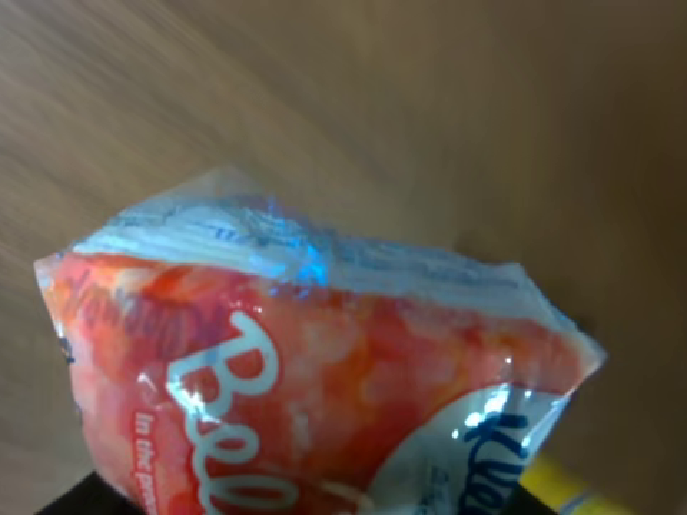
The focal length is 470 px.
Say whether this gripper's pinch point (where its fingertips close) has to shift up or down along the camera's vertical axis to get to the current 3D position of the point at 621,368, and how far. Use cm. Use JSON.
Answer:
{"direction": "down", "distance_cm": 6.7}

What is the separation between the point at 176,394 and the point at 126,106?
0.655 ft

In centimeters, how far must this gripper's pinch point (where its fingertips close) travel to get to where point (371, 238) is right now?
20.6

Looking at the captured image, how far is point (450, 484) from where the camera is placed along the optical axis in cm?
6.7

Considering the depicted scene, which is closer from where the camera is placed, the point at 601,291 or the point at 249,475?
the point at 249,475

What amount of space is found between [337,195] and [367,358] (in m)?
0.22

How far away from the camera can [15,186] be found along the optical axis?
20.4 centimetres

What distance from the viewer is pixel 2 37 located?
189mm

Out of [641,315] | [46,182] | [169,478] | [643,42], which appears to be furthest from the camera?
[641,315]

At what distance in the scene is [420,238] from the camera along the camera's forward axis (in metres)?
0.31

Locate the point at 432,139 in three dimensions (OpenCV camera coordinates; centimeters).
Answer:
(5.6, -7.4, 29.8)

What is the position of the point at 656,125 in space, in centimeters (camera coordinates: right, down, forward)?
(24.5, -10.4, 38.5)

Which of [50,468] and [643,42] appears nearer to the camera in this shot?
[50,468]

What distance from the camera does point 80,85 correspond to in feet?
0.68

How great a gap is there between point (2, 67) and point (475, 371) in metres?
0.23

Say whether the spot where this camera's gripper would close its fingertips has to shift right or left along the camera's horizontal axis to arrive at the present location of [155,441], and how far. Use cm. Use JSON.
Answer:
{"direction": "left", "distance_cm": 1.7}

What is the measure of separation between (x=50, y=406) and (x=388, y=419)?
24.2cm

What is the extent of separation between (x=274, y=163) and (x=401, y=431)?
0.21 metres

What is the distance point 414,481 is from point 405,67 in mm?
257

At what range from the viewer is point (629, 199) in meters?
0.39

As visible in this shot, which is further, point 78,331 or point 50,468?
point 50,468

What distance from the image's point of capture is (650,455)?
50.7cm

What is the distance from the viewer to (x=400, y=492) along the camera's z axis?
66 mm

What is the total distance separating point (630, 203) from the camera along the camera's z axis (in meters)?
0.40

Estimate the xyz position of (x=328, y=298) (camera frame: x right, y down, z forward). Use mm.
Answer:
(-2, 6, 69)

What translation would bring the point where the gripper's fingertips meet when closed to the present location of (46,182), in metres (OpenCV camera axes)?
(-0.133, -0.070, 0.115)

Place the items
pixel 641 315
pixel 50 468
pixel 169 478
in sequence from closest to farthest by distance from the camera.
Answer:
pixel 169 478 → pixel 50 468 → pixel 641 315
